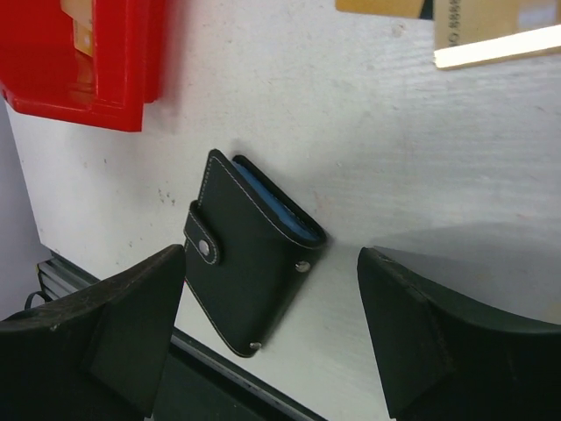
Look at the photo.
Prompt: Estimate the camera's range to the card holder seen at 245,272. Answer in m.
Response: 0.179 m

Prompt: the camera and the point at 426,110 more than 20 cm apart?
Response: Nope

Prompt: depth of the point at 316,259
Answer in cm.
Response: 16.4 cm

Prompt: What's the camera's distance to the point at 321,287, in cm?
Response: 17.2 cm

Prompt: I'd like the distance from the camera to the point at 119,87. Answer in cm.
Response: 19.3 cm

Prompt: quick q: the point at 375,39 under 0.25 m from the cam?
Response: Yep

